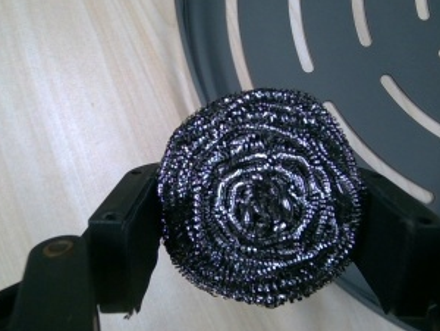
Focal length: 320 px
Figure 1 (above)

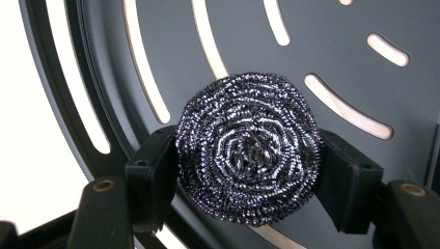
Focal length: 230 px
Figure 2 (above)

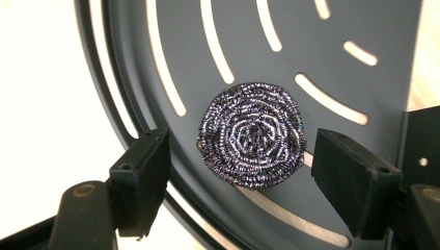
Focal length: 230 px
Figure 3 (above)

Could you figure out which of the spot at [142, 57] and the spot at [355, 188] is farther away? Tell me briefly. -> The spot at [142, 57] is the farther one.
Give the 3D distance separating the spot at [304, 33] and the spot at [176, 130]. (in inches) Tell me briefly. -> Looks like 4.5 inches.
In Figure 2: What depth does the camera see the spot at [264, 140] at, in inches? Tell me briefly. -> It's roughly 2.8 inches from the lens.
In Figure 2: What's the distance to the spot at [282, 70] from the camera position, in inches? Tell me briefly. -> That's 5.1 inches.
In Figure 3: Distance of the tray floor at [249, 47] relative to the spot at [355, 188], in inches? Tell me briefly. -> approx 4.7 inches
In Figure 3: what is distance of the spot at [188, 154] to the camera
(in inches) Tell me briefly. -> Around 6.2 inches.
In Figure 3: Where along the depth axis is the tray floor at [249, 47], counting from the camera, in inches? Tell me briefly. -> Close to 6.3 inches.
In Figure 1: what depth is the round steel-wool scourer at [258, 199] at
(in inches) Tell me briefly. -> Somewhere near 2.8 inches.
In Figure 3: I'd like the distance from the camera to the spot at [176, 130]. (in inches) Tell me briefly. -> Close to 6.2 inches.
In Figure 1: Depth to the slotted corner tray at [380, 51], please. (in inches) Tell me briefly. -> 7.8 inches from the camera.
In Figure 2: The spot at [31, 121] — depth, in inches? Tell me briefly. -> 5.4 inches or so.
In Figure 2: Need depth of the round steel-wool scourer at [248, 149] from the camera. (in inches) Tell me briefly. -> It's 2.8 inches away.
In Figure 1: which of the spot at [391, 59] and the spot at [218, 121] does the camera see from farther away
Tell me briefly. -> The spot at [391, 59], it's more distant.
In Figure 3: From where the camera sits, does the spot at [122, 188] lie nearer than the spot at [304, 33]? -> Yes
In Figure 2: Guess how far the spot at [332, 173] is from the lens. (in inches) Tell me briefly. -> Close to 2.9 inches.
